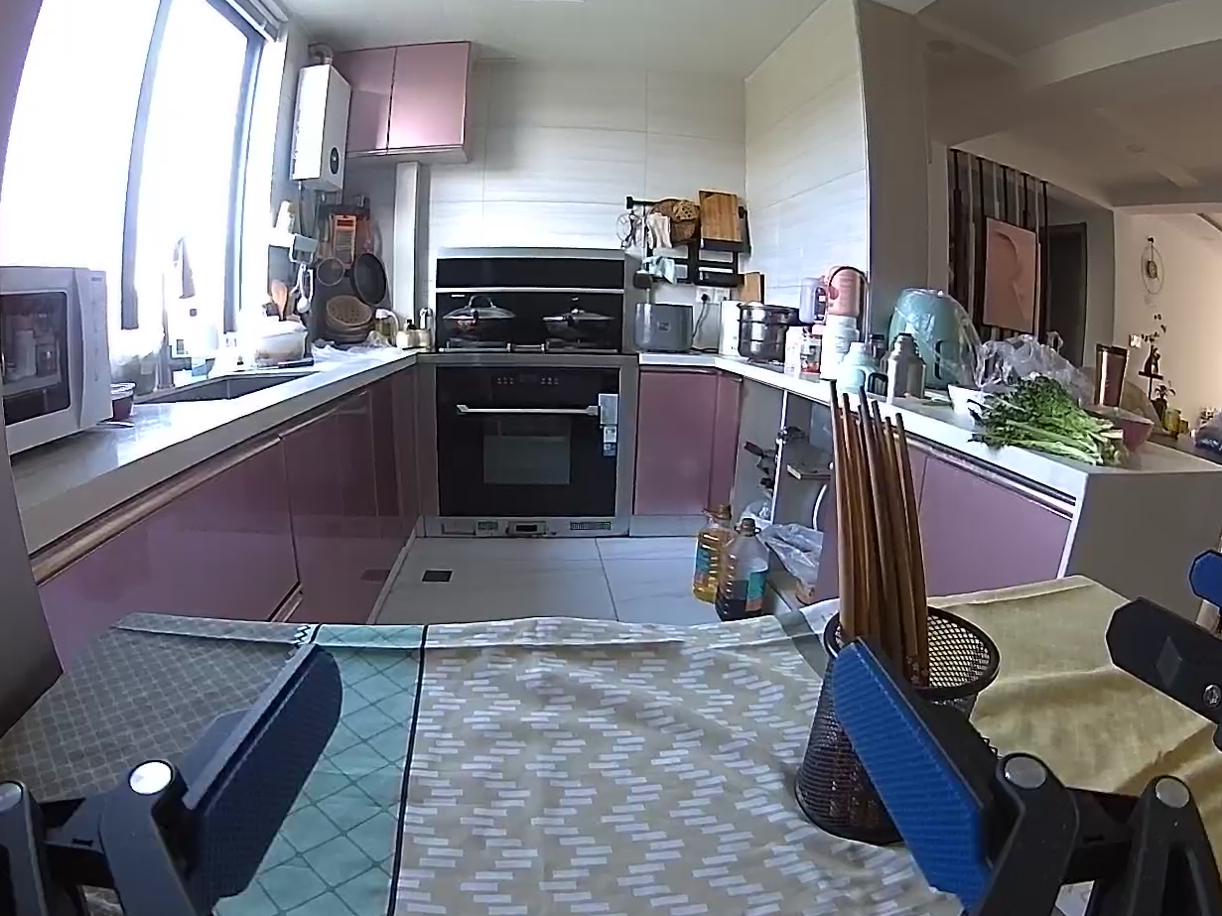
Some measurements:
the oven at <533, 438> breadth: 2.9 feet.
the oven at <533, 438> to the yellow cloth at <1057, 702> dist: 7.6 feet.
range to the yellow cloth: 1.0 feet.
